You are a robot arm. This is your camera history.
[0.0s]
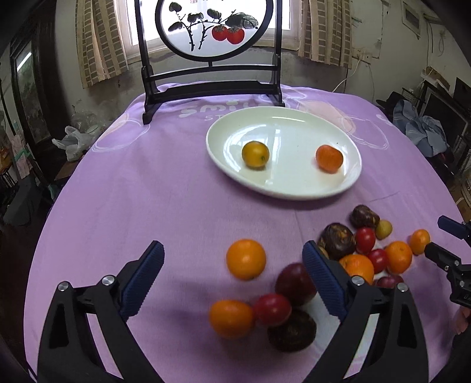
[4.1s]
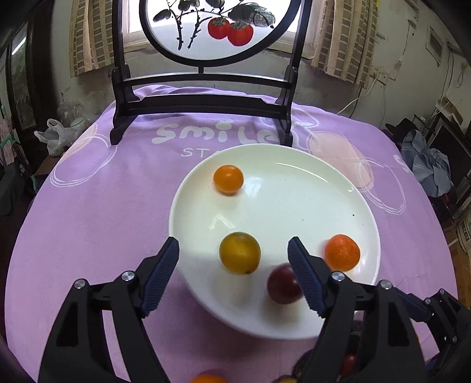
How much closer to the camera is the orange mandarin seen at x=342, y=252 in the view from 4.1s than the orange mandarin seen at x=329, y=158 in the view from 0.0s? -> 7.7 cm
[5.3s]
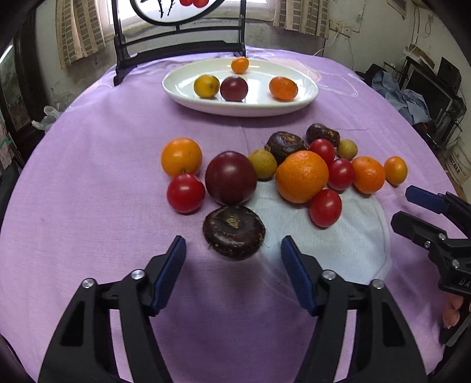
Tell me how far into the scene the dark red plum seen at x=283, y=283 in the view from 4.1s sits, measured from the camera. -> Approximately 13.1 cm
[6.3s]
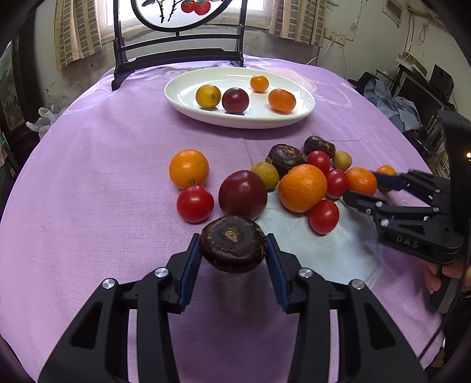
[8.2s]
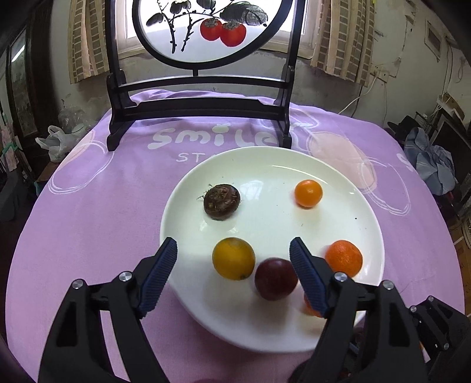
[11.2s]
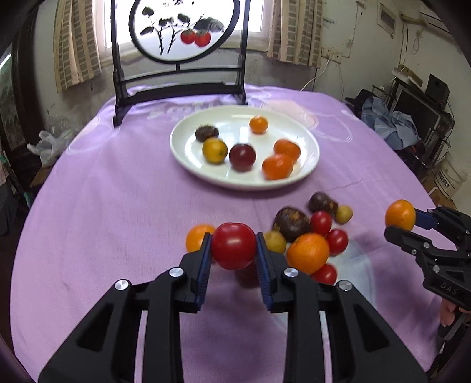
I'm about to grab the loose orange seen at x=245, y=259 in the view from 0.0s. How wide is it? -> Approximately 3.6 cm
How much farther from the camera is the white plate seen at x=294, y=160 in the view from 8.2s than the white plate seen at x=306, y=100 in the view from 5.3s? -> 6.0 cm
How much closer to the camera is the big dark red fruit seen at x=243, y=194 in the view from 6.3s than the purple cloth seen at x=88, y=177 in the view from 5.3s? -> 2.4 cm
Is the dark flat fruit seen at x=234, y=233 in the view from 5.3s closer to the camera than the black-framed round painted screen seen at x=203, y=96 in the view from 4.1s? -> Yes
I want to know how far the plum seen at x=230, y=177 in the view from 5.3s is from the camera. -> Approximately 12.6 cm
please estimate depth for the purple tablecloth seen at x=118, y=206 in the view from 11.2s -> Approximately 21.2 cm
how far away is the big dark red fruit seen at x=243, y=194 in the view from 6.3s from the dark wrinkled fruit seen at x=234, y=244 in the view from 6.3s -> Approximately 4.3 cm
